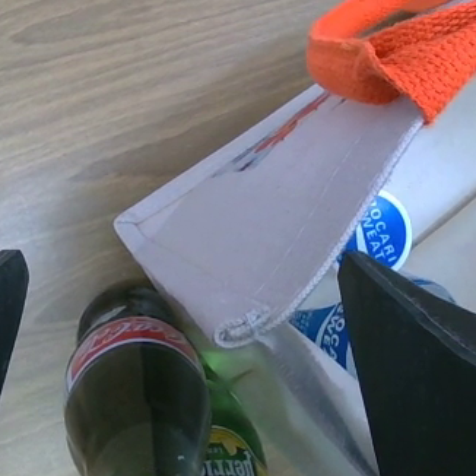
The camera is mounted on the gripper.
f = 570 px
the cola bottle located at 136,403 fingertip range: 6.4cm
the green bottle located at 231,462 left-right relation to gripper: right
